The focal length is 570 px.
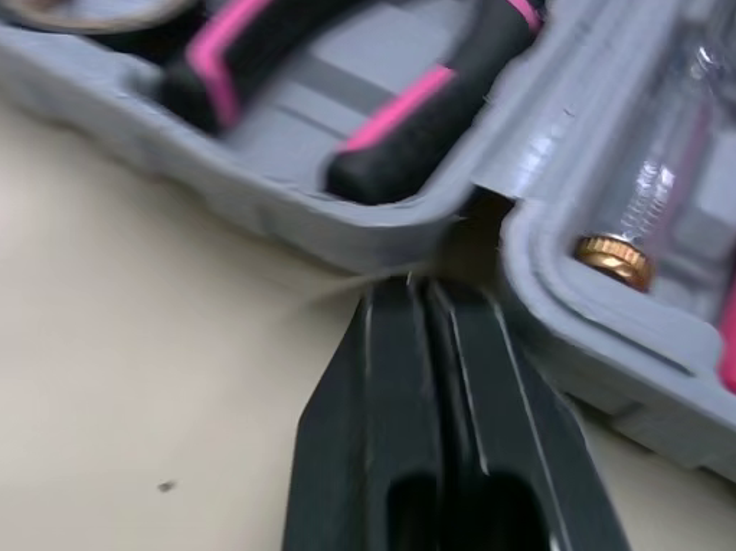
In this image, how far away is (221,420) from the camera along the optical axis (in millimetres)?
86

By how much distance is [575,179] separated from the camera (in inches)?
3.53

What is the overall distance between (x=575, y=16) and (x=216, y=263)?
8.3cm

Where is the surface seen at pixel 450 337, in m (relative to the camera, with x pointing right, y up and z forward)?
(0.011, -0.008, 0.073)

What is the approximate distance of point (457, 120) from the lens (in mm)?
102

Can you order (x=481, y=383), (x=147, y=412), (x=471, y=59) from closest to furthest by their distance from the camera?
(x=481, y=383)
(x=147, y=412)
(x=471, y=59)

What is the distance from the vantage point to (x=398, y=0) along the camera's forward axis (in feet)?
0.428

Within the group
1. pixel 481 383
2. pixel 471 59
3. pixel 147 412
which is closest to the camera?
pixel 481 383

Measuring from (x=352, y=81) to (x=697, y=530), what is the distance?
101mm

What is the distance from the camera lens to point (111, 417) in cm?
8.7

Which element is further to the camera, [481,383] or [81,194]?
[81,194]

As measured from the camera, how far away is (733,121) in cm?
11.3

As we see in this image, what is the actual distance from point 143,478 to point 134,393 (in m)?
0.014

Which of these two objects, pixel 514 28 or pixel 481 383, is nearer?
pixel 481 383

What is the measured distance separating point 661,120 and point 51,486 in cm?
12.1

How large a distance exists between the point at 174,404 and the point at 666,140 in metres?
0.098

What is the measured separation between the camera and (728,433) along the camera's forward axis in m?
0.069

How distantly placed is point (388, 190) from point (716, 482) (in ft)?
0.233

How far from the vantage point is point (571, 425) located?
6.1cm

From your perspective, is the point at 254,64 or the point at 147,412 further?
the point at 254,64

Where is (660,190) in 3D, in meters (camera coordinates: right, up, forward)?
(0.050, 0.015, 0.095)

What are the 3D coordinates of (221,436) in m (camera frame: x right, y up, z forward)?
(-0.022, -0.024, 0.085)

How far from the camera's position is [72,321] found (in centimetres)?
9.5
